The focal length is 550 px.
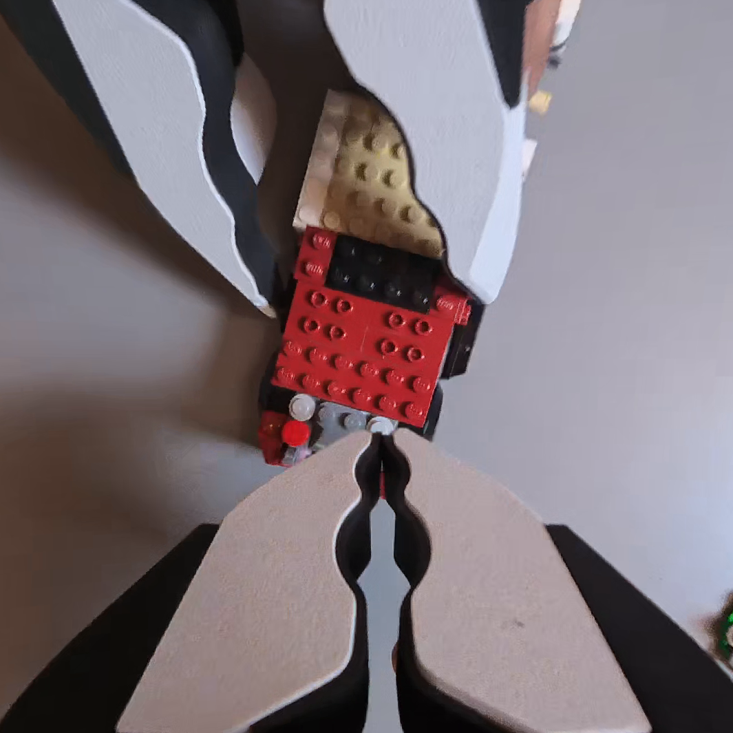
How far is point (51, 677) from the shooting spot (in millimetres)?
65

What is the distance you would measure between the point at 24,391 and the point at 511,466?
0.588 ft

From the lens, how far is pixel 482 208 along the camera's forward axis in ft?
0.450

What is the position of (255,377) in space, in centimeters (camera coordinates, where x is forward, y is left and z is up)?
(20.0, 3.9, -0.6)

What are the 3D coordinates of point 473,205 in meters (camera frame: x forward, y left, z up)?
(0.137, -0.025, 0.035)

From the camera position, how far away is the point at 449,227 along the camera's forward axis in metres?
0.142

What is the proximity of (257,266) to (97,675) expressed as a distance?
12.9 centimetres

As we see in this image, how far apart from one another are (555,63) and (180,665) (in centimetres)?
20.3

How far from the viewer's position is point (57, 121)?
0.218m

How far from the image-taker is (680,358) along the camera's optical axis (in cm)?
18.2

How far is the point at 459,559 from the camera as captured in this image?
0.274 ft

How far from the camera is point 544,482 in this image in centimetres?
18.3

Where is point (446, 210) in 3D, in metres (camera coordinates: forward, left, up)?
(0.139, -0.019, 0.035)

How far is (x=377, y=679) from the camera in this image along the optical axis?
18.3 centimetres

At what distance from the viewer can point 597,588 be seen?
0.077 meters
